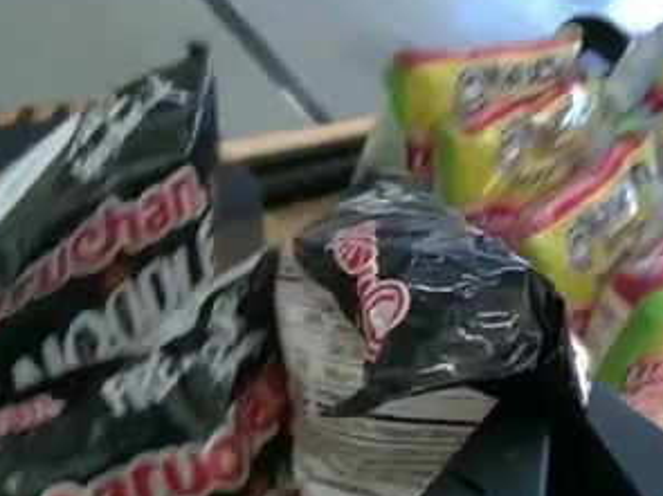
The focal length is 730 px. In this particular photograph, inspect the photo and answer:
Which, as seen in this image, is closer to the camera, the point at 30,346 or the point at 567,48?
the point at 30,346

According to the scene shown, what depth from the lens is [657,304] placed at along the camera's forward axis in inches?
10.22

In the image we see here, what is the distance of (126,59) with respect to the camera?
165.1 cm

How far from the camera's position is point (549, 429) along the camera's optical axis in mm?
83

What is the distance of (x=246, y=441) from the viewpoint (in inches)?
6.70

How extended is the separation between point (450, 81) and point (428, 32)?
2.076m

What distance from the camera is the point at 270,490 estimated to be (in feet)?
0.573

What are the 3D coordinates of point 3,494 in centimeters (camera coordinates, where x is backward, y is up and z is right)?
(-15.0, -4.7, -6.0)

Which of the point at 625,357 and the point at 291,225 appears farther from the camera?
the point at 291,225

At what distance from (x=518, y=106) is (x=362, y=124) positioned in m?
0.095

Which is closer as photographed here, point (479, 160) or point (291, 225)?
point (479, 160)

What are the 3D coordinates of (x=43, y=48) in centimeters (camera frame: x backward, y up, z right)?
(-158.0, 38.5, -54.0)

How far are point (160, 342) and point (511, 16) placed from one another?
8.864ft

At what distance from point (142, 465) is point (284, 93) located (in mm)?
1667

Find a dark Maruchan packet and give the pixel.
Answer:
[416,317]

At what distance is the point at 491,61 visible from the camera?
0.319 metres

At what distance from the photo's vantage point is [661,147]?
48.1 centimetres

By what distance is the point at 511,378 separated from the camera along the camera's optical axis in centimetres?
9.4
